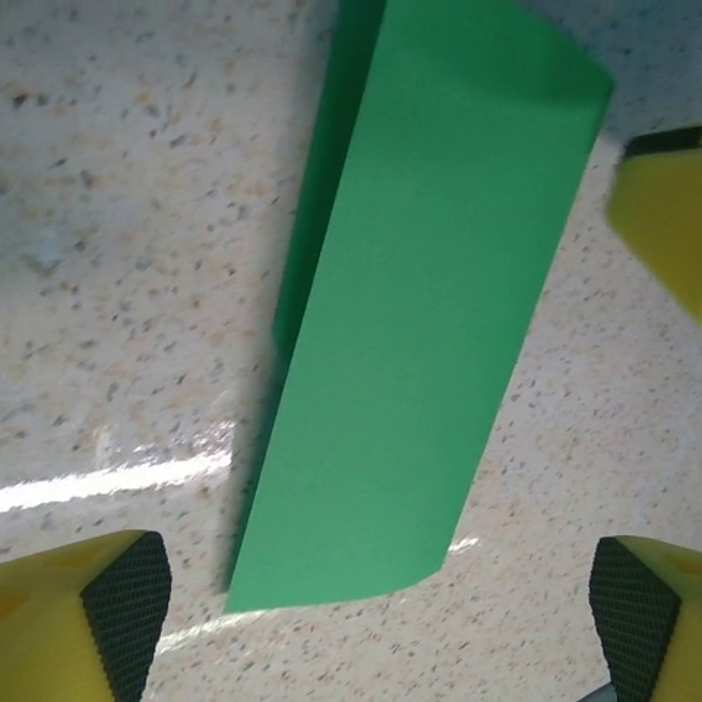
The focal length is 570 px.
Along the tool's up/down axis, how far is the paper near (483, 106) from the gripper's pointing line? 2.4 inches up
Is the paper near (483, 106) to the gripper's left or to its right? right
How much approach distance remains between the fingertips and the paper near (483, 106)? 4.2 inches
